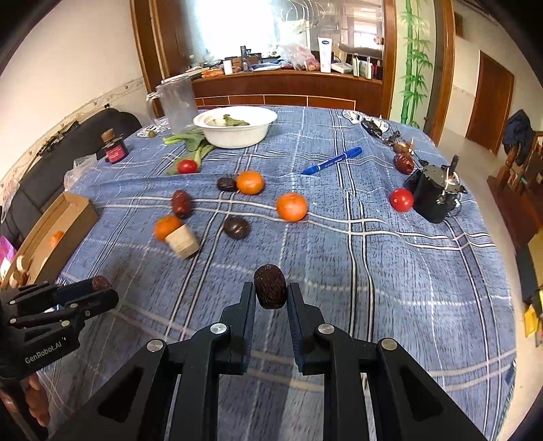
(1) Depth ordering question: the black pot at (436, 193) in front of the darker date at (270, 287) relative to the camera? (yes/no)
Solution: No.
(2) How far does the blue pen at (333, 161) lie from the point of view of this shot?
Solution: ~0.295 m.
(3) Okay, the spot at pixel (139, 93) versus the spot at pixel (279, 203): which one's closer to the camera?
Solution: The spot at pixel (279, 203).
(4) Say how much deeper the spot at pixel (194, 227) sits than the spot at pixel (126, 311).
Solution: ~0.066 m.
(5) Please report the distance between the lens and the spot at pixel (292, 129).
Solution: ~0.386 m.
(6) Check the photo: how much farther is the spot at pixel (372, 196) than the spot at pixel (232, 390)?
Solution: ~0.122 m.
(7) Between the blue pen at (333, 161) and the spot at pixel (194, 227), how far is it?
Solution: ~0.221 m.
